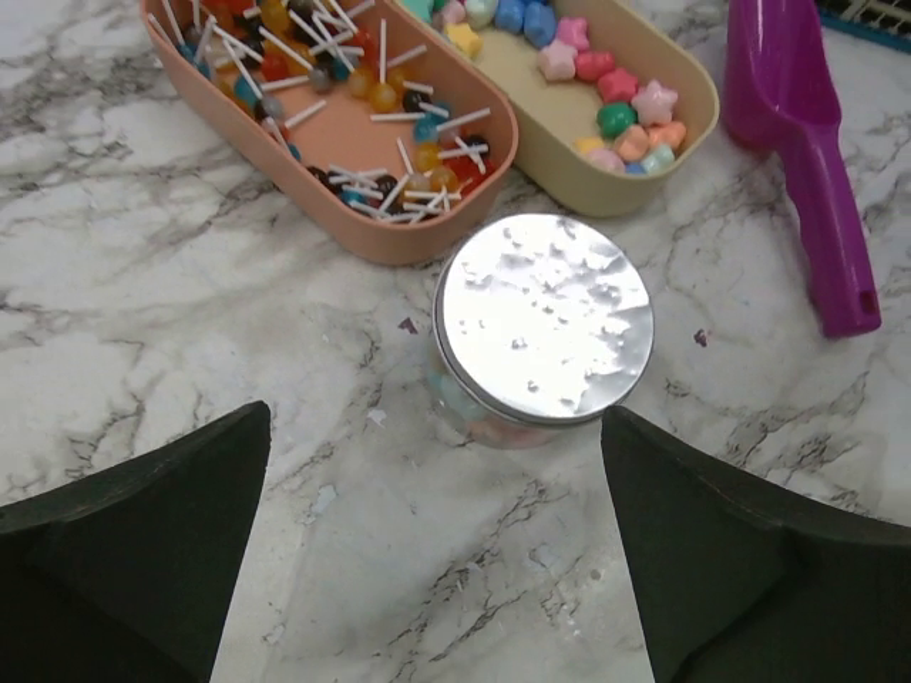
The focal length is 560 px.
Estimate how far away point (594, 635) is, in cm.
23.5
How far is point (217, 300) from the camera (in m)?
0.258
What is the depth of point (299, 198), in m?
0.263
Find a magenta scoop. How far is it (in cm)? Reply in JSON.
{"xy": [779, 100], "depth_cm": 33.0}
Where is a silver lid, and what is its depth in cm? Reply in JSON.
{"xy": [543, 309], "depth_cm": 20.7}
